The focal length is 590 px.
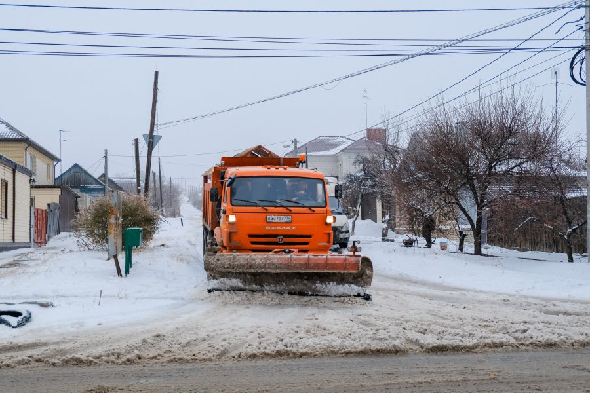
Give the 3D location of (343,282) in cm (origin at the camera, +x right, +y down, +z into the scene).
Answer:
(82, 147, 1009)

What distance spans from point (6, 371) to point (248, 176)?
6.77m

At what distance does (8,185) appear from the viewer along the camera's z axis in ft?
81.8

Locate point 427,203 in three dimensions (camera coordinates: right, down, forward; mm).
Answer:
(4681, 243, 20859)

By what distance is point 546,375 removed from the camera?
18.7 ft

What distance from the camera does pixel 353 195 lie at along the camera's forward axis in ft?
142

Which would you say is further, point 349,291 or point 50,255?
point 50,255

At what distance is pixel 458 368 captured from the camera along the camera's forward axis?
598 centimetres

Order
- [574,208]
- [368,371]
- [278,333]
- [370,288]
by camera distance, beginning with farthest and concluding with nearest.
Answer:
[574,208], [370,288], [278,333], [368,371]

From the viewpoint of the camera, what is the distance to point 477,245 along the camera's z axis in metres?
19.8

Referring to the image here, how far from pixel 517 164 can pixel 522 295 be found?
7416 millimetres

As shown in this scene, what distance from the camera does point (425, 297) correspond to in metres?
11.2

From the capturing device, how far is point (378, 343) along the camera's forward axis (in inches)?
271

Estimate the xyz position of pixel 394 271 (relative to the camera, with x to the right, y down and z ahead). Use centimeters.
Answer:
(285, 214, 1686)

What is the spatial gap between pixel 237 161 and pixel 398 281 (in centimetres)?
494

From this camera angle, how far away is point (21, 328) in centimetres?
768

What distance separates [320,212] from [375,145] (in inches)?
958

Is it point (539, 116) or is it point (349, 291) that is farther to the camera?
point (539, 116)

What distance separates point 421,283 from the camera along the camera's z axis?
14.3 meters

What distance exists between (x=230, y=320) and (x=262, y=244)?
10.0 feet

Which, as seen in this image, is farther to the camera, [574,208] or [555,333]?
[574,208]

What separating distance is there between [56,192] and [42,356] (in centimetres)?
3677

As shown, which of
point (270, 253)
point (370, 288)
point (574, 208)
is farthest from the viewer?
point (574, 208)
